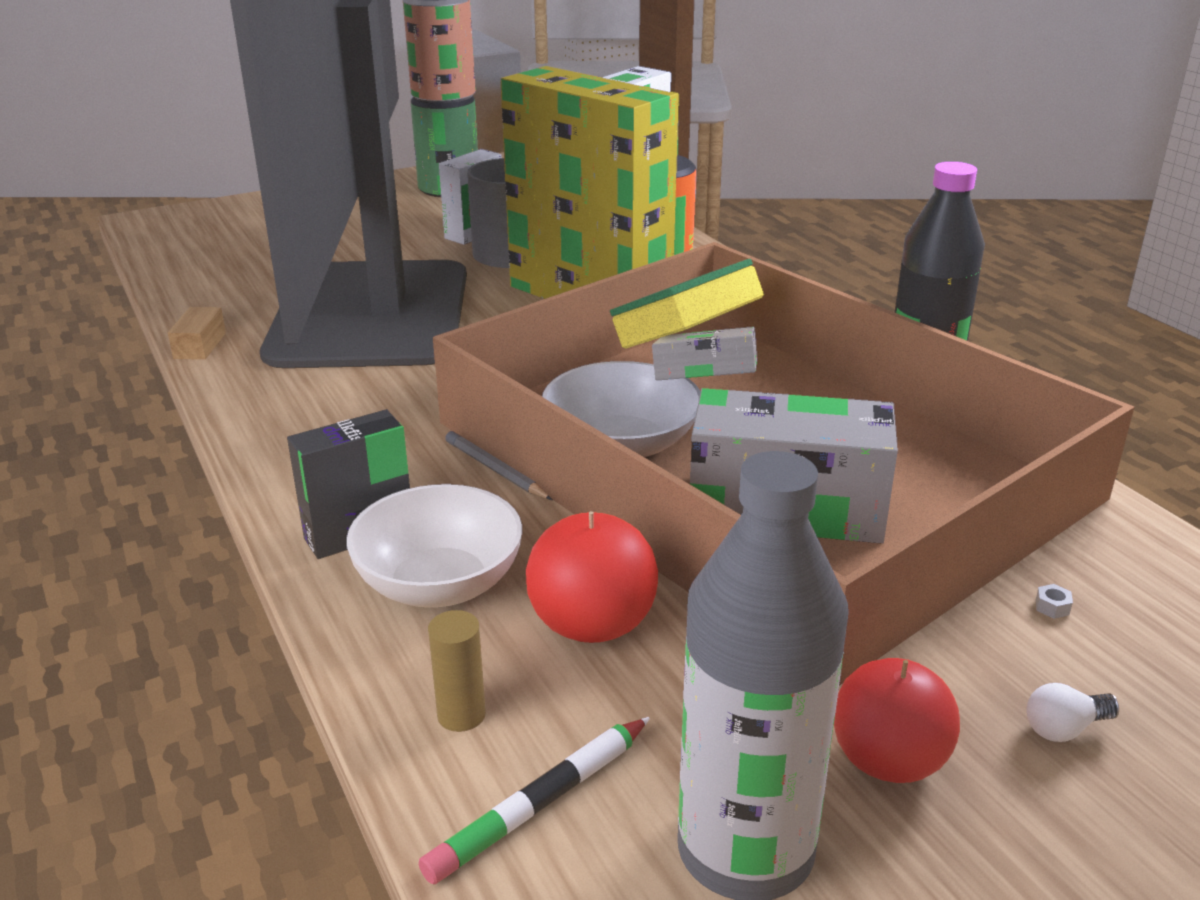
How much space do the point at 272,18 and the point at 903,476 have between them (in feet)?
1.73

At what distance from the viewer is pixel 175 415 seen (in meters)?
2.23

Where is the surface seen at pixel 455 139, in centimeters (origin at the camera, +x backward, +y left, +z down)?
(-134.2, 16.6, -35.6)

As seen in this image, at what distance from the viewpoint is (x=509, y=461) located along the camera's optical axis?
86.0 cm

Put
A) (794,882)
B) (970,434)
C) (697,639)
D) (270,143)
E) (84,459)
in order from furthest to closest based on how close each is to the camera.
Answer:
(84,459) → (970,434) → (270,143) → (794,882) → (697,639)

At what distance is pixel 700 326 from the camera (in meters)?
1.07

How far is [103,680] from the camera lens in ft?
5.25

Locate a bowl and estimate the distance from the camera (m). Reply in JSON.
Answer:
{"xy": [435, 544], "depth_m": 0.776}

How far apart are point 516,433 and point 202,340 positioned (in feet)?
1.13

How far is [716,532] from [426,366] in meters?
0.40

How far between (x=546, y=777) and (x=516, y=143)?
2.149ft

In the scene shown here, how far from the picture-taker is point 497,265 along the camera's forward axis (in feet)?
3.92

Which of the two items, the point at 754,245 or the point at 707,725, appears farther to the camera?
the point at 754,245

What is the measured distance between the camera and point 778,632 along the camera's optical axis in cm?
46.4

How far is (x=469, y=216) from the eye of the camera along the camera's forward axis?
1.24m

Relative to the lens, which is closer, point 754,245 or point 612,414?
point 612,414

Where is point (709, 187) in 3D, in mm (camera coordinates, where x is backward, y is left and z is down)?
(-2445, -229, -549)

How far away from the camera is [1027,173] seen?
3.21 m
